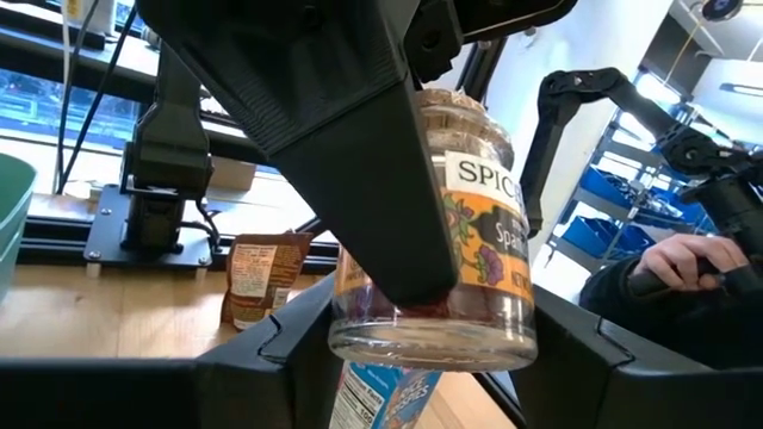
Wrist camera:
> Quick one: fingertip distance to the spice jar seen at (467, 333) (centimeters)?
3.9 cm.
